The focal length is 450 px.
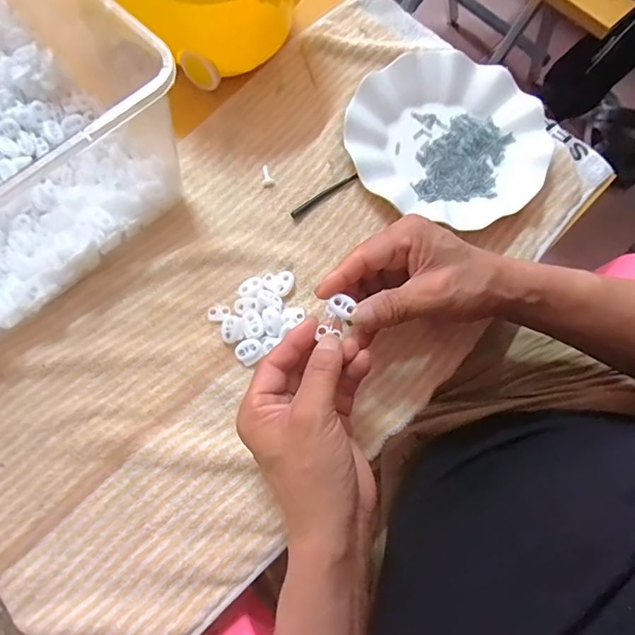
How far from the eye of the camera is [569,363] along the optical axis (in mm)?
422

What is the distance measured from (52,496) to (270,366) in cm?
19.0

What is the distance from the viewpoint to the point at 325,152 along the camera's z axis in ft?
1.391

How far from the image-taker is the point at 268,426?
0.925 feet

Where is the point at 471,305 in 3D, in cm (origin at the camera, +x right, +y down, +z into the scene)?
(10.3, -0.8, 30.5)

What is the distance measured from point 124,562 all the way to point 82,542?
0.034m

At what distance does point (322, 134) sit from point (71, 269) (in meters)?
0.252

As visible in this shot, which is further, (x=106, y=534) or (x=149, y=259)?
(x=149, y=259)

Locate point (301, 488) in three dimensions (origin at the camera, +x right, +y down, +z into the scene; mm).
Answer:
(-9, 97, 258)

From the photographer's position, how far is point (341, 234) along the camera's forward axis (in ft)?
1.321

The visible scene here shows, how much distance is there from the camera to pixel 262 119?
1.434 ft

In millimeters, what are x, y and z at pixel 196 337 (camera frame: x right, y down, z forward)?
(-98, 16, 367)

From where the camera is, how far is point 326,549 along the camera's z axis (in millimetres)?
253

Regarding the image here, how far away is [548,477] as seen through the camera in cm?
32.6

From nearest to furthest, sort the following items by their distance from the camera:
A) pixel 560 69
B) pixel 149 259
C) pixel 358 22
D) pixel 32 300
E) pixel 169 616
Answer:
pixel 169 616, pixel 32 300, pixel 149 259, pixel 358 22, pixel 560 69

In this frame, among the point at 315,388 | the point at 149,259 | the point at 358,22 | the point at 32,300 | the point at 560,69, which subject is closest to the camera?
the point at 315,388

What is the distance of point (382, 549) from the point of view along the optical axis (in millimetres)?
375

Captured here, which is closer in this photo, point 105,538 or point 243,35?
point 105,538

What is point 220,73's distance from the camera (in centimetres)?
42.6

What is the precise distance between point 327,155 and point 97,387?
282 mm

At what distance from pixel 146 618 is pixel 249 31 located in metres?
0.460

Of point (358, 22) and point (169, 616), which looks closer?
point (169, 616)

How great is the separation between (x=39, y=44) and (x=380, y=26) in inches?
12.90
